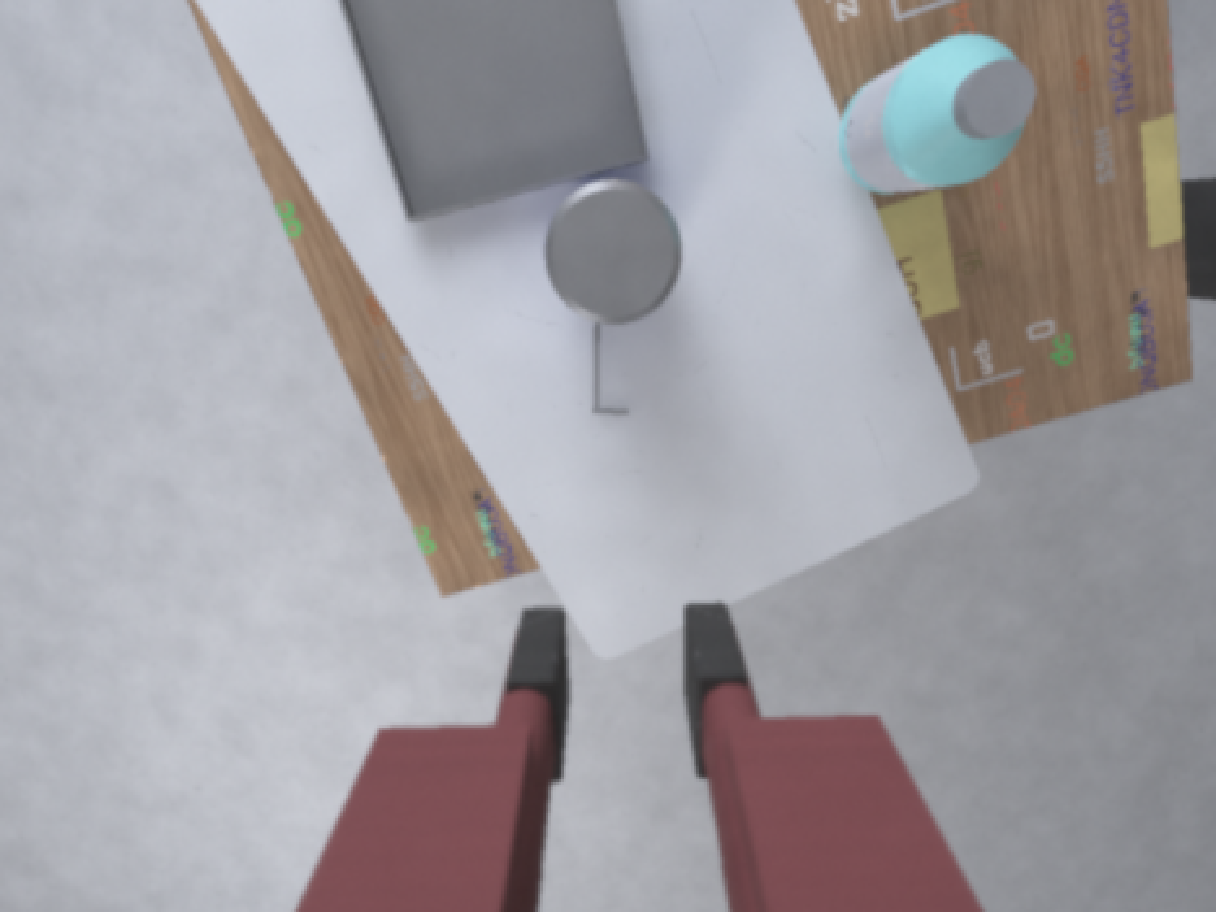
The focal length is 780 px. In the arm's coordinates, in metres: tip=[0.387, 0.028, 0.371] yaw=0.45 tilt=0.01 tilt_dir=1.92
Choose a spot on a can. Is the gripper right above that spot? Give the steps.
Can: pixel (614, 253)
Going straight down, the gripper lands at: (615, 333)
Error right in the picture ≈ 0.001 m
Error up in the picture ≈ 0.052 m
Picture right, in the arm's axes = (cos(yaw), sin(yaw)) = (cos(0.45), sin(0.45)) = (0.900, 0.435)
Picture up, in the arm's axes = (-sin(yaw), cos(yaw)) = (-0.435, 0.900)
Move = error right · picture right + error up · picture up = 0.001 · (0.900, 0.435) + 0.052 · (-0.435, 0.900) = (-0.022, 0.047) m
New position = tip + move = (0.387, 0.028) + (-0.022, 0.047) = (0.365, 0.075) m
Length of the move = √((-0.022)² + 0.047²) = 0.052 m
Lined up (within 0.02 m)? 0.052 ≥ 0.02, so no
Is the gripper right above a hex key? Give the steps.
Hex key: pixel (596, 375)
Going straight down, the gripper lands at: (615, 333)
Error right in the picture ≈ -0.013 m
Error up in the picture ≈ -0.026 m
Picture right, in the arm's axes = (cos(yaw), sin(yaw)) = (cos(0.45), sin(0.45)) = (0.900, 0.435)
Picture up, in the arm's axes = (-sin(yaw), cos(yaw)) = (-0.435, 0.900)
Move = error right · picture right + error up · picture up = -0.013 · (0.900, 0.435) + (-0.026) · (-0.435, 0.900) = (0.000, -0.029) m
New position = tip + move = (0.387, 0.028) + (0.000, -0.029) = (0.387, -0.001) m
Length of the move = √(0.000² + (-0.029)²) = 0.029 m
Lined up (within 0.02 m)? 0.029 ≥ 0.02, so no
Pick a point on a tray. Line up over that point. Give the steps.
Tray: pixel (481, 37)
Going straight down, the gripper lands at: (615, 333)
Error right in the picture ≈ -0.071 m
Error up in the picture ≈ 0.168 m
Picture right, in the arm's axes = (cos(yaw), sin(yaw)) = (cos(0.45), sin(0.45)) = (0.900, 0.435)
Picture up, in the arm's axes = (-sin(yaw), cos(yaw)) = (-0.435, 0.900)
Move = error right · picture right + error up · picture up = -0.071 · (0.900, 0.435) + 0.168 · (-0.435, 0.900) = (-0.137, 0.120) m
New position = tip + move = (0.387, 0.028) + (-0.137, 0.120) = (0.250, 0.148) m
Length of the move = √((-0.137)² + 0.120²) = 0.182 m
Lined up before moving (within 0.02 m)? 0.182 ≥ 0.02, so no
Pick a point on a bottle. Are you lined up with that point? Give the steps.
Bottle: pixel (936, 118)
Going straight down, the gripper lands at: (615, 333)
Error right in the picture ≈ 0.149 m
Error up in the picture ≈ 0.107 m
Picture right, in the arm's axes = (cos(yaw), sin(yaw)) = (cos(0.45), sin(0.45)) = (0.900, 0.435)
Picture up, in the arm's axes = (-sin(yaw), cos(yaw)) = (-0.435, 0.900)
Move = error right · picture right + error up · picture up = 0.149 · (0.900, 0.435) + 0.107 · (-0.435, 0.900) = (0.088, 0.161) m
New position = tip + move = (0.387, 0.028) + (0.088, 0.161) = (0.475, 0.189) m
Length of the move = √(0.088² + 0.161²) = 0.183 m
Lined up (within 0.02 m)? 0.183 ≥ 0.02, so no
